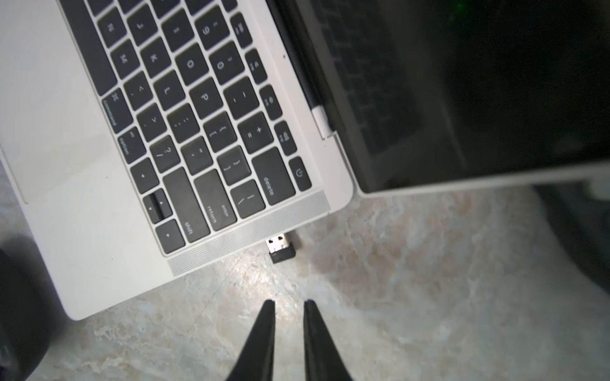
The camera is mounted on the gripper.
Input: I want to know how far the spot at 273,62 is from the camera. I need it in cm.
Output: 11.2
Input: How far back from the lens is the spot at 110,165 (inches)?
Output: 5.3
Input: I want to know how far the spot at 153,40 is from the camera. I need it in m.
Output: 0.121
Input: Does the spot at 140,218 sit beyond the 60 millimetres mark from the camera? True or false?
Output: True
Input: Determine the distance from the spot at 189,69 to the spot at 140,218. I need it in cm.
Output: 9.1
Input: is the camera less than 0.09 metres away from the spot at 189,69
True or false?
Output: False
